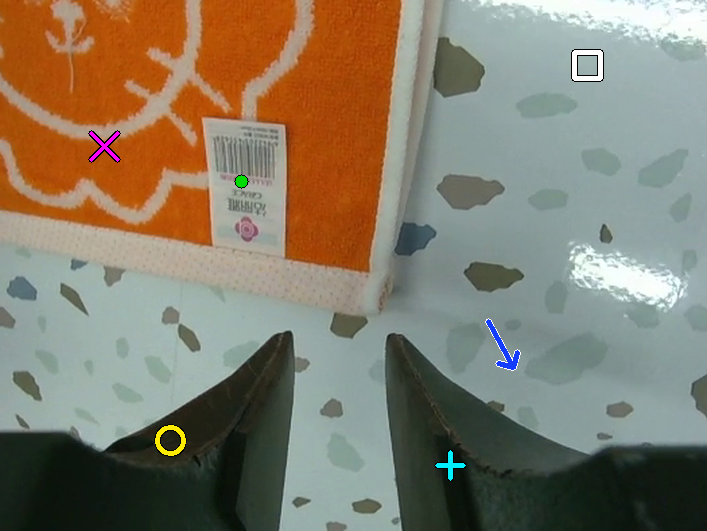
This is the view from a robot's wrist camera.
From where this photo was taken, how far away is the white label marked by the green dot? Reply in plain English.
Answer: Looks like 190 mm.
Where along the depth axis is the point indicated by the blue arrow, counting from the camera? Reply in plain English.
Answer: 192 mm from the camera.
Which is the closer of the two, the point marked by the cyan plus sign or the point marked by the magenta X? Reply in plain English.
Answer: The point marked by the cyan plus sign is closer to the camera.
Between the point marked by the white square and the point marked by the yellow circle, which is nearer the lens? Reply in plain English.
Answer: The point marked by the yellow circle is nearer the lens.
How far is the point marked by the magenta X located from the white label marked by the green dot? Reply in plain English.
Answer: Around 59 mm, point to point.
